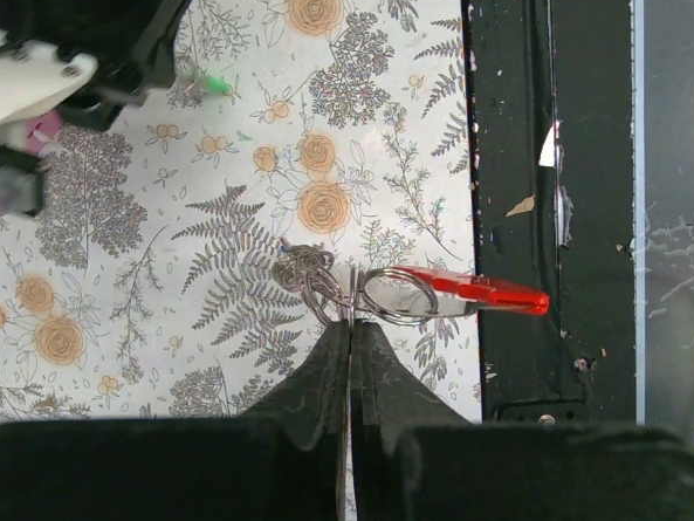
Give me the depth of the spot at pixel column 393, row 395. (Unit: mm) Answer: 87
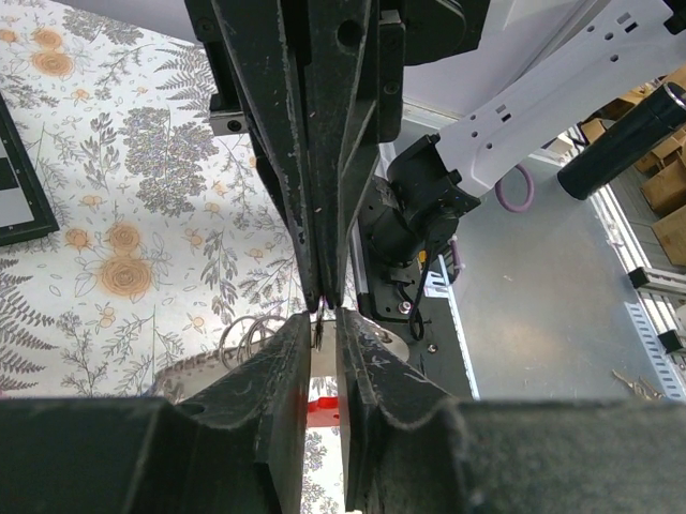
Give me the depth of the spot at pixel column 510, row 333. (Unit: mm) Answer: 577
